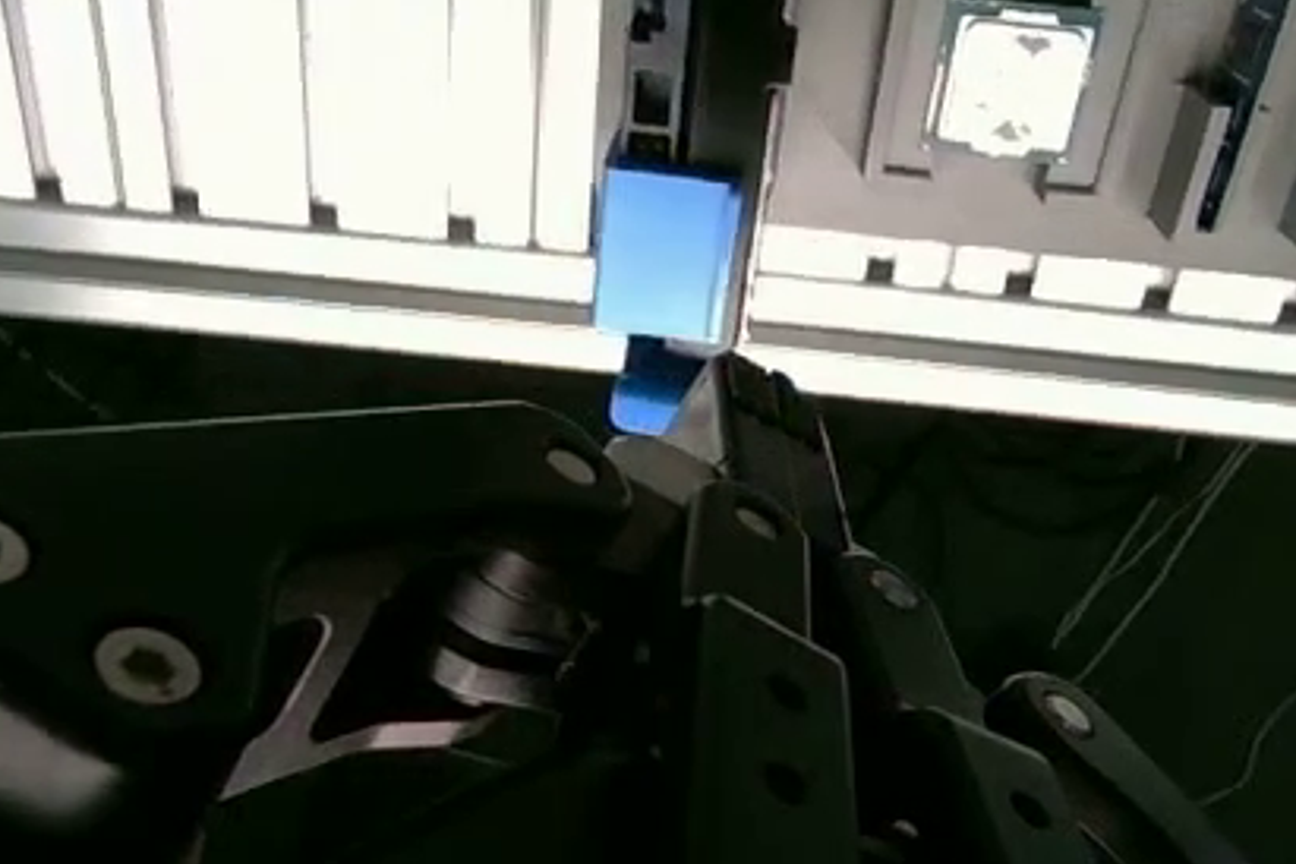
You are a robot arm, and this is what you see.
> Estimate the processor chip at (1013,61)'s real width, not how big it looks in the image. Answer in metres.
Approx. 0.04 metres.
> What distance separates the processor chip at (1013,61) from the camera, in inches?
Approx. 12 inches.
